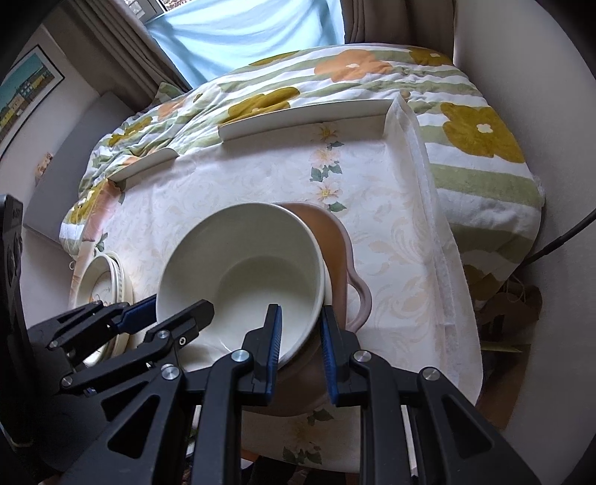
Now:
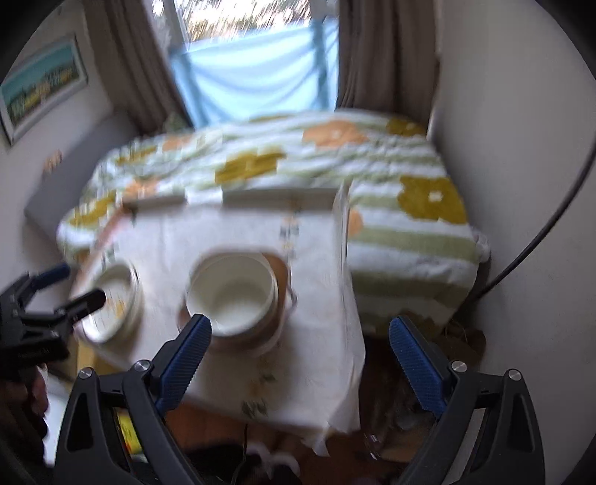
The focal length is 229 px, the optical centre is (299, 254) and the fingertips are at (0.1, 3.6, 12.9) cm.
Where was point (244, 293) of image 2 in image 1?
[268, 279]
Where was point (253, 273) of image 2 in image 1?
[278, 241]
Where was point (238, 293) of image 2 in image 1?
[258, 279]
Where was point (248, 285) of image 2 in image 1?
[273, 265]
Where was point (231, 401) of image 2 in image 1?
[266, 444]
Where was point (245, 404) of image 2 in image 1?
[288, 451]
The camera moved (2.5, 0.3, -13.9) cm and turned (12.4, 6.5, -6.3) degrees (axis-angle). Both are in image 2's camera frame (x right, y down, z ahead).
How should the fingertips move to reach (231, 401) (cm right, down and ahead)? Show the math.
Match in image 1: (266, 444)
Lens distortion: too large to triangulate
Depth ≈ 24.2 cm
Right of the camera ≈ -8.8 cm
Down from the camera ≈ 18.9 cm
From the fingertips = (right, down, depth) - fingertips = (-8.8, 18.9, 24.2) - (0.1, 3.6, 12.9) = (-8.9, 15.3, 11.3) cm
Is that point where the fingertips would close? no
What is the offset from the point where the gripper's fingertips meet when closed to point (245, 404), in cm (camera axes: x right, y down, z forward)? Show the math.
Match in image 1: (288, 451)
Lens distortion: too large to triangulate
Depth ≈ 23.9 cm
Right of the camera ≈ -6.8 cm
Down from the camera ≈ 18.9 cm
From the fingertips = (right, down, depth) - fingertips = (-6.8, 18.9, 23.9) - (0.1, 3.6, 12.9) = (-6.9, 15.3, 11.0) cm
Is that point where the fingertips would close? no
